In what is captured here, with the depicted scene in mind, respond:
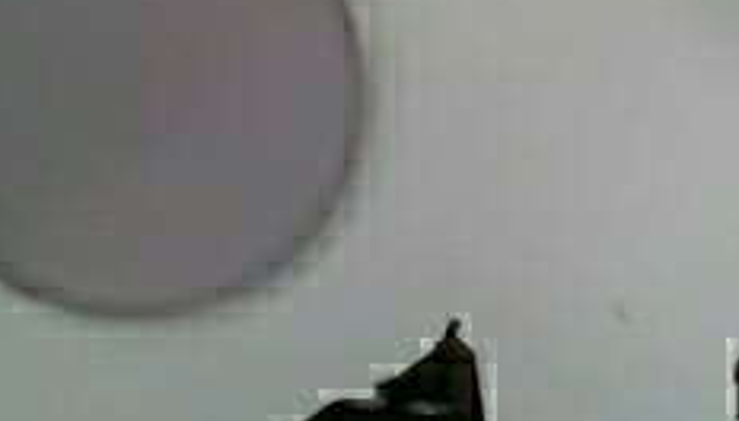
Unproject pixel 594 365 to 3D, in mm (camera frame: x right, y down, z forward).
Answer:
(120, 83, 521)

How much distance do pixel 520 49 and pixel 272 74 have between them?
0.137 m

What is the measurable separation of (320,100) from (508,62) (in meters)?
0.108

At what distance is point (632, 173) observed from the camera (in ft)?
1.726

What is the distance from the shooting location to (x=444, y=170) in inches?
20.93

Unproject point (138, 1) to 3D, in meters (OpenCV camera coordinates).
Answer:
(-0.115, -0.104, 0.497)

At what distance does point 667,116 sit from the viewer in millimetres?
526

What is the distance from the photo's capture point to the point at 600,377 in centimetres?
52.1

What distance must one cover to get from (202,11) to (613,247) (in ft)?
0.814

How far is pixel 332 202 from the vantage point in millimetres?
518

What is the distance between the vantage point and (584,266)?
20.65 inches

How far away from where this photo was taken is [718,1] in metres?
0.526

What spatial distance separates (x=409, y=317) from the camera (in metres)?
0.527

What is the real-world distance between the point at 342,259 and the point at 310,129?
2.94 inches

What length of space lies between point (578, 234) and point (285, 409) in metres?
0.183

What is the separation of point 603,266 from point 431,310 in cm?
9.6

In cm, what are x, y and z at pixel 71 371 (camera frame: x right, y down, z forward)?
(-15.6, 8.4, 52.5)

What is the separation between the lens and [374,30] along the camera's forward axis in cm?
53.1
